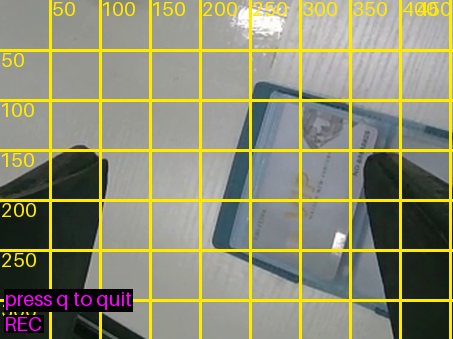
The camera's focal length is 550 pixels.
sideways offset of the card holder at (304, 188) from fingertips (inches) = right by 1.4
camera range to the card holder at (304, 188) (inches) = 11.8
